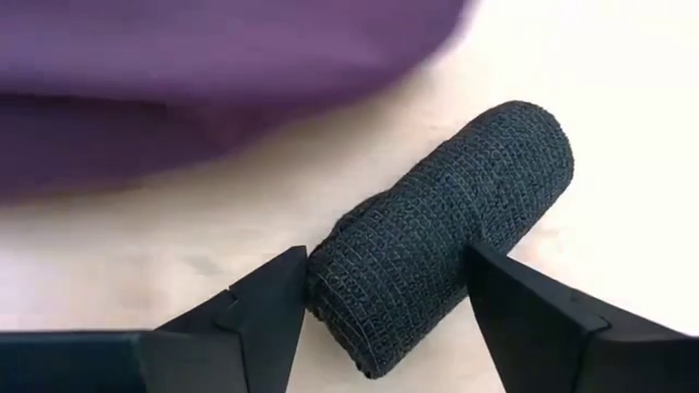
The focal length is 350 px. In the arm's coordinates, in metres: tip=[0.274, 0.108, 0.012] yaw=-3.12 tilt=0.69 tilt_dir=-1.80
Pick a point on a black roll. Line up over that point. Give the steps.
Black roll: pixel (443, 236)
Where the gripper would land: (385, 257)
Error right in the image ≈ 0.015 m
Error up in the image ≈ 0.005 m
Image right, in the arm's axes = (cos(yaw), sin(yaw)) = (cos(-3.12), sin(-3.12)) = (-1.000, -0.022)
Image up, in the arm's axes = (-sin(yaw), cos(yaw)) = (0.022, -1.000)
Move = error right × image right + error up × image up = 0.015 × (-1.000, -0.022) + 0.005 × (0.022, -1.000) = (-0.015, -0.005) m
Target = tip + move = (0.274, 0.108) + (-0.015, -0.005) = (0.259, 0.103) m
Length of the move = √((-0.015)² + (-0.005)²) = 0.016 m
Lined up already (within 0.02 m)? 0.016 < 0.02, so yes
